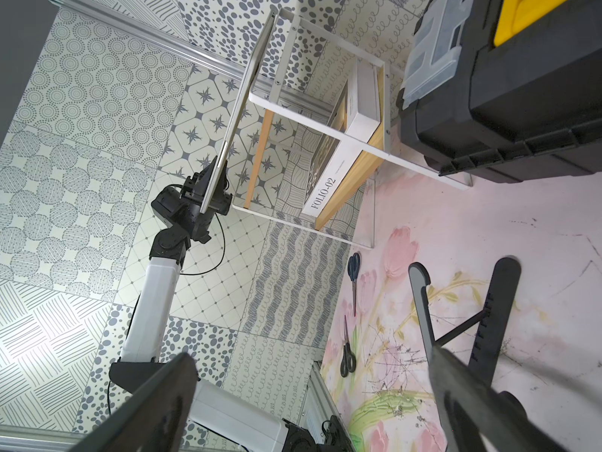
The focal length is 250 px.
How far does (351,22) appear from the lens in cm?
47.7

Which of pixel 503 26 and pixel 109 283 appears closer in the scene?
pixel 503 26

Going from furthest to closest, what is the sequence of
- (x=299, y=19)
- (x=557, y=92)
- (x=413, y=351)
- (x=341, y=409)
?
(x=341, y=409)
(x=413, y=351)
(x=299, y=19)
(x=557, y=92)

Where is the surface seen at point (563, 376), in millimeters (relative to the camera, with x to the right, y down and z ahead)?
(249, 133, 232)

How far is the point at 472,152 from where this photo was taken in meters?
0.261

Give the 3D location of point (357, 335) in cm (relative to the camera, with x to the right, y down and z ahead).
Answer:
(13.7, 24.3, 60.7)

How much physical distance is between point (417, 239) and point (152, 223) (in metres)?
0.675

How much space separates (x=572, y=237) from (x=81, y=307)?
0.968 meters

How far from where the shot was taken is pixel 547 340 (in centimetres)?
25.1

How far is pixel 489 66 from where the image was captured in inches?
7.20

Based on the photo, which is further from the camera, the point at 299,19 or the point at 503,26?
the point at 299,19

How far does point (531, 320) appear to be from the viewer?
26.9 cm

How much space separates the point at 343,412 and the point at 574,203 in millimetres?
561

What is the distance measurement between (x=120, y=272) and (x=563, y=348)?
0.867 metres

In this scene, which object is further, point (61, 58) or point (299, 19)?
point (61, 58)

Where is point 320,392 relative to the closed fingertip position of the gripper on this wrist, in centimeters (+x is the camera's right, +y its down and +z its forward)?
(5.2, 38.7, 62.0)

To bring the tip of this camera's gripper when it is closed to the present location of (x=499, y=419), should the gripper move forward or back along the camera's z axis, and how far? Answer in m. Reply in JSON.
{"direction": "back", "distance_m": 0.035}

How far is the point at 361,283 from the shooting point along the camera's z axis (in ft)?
2.128

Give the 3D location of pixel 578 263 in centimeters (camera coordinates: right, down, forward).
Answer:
(27.7, 3.5, 24.1)

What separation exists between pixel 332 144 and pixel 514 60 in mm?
328

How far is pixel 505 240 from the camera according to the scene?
0.318m

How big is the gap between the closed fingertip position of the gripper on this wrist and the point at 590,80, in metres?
0.224

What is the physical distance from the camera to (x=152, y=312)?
1.627 feet

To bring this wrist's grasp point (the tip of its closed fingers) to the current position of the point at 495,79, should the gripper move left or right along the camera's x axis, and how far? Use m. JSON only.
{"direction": "right", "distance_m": 0.142}

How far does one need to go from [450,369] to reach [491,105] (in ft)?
0.669

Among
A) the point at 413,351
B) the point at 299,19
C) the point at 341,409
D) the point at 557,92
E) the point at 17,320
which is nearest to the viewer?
the point at 557,92

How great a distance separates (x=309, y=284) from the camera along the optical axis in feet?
2.646
